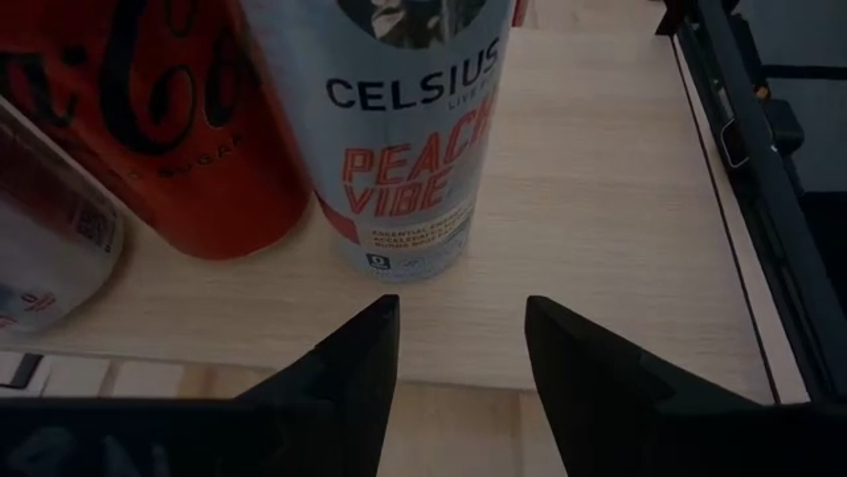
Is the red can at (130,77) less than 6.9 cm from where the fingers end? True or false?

False.

